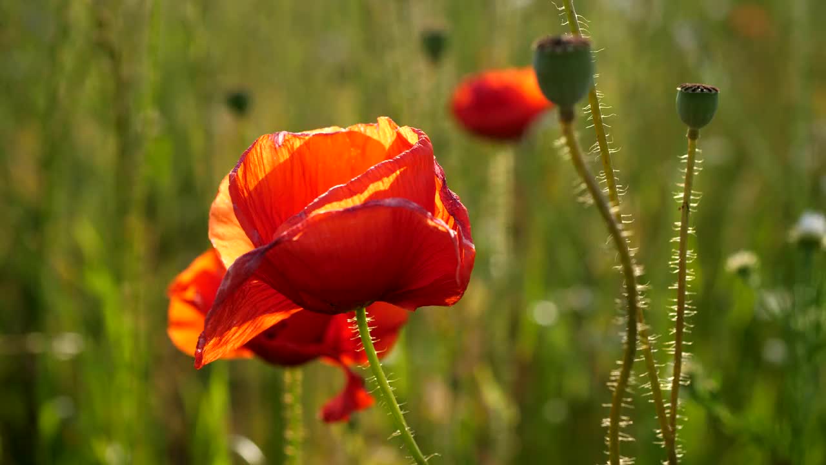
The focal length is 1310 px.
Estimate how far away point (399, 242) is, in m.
0.317
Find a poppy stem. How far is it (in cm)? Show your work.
Location: (681, 280)
Opposite edges: (674, 437), (692, 129)
Apparent size = sqrt((692 - 674)**2 + (437 - 129)**2) = 309 px
Real size ~ 7.5 cm
Distance = focal length * real size / apparent size = 1310 * 7.5 / 309 = 31.8 cm
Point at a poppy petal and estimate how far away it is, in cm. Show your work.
Location: (365, 258)
Opposite edges: (233, 265), (459, 255)
Apparent size = sqrt((459 - 233)**2 + (265 - 255)**2) = 226 px
Real size ~ 5.5 cm
Distance = focal length * real size / apparent size = 1310 * 5.5 / 226 = 31.9 cm
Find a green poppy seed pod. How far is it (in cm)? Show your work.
Location: (563, 68)
Opposite edges: (558, 35), (571, 108)
Apparent size = sqrt((571 - 558)**2 + (108 - 35)**2) = 74 px
Real size ~ 1.6 cm
Distance = focal length * real size / apparent size = 1310 * 1.6 / 74 = 28.3 cm
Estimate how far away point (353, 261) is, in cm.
31.5
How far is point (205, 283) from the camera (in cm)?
41.7
